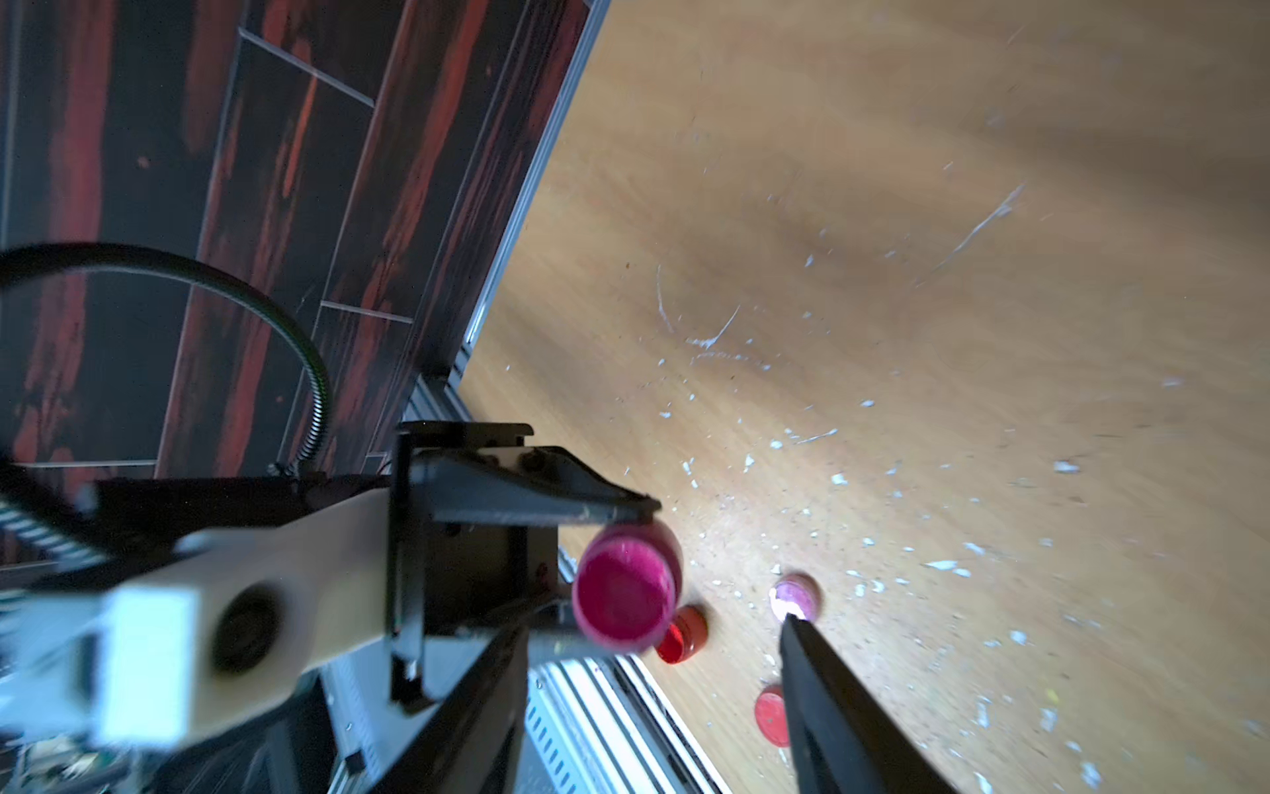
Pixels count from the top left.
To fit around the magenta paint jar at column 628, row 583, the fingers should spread 3.2 cm.
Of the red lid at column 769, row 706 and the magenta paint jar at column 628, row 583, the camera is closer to the magenta paint jar.
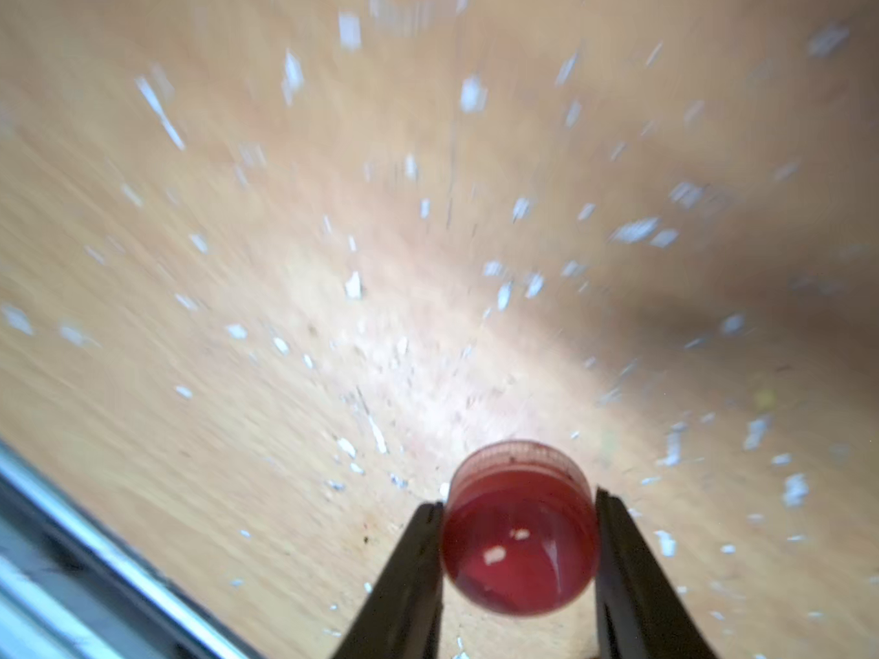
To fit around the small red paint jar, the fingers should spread 2.9 cm.
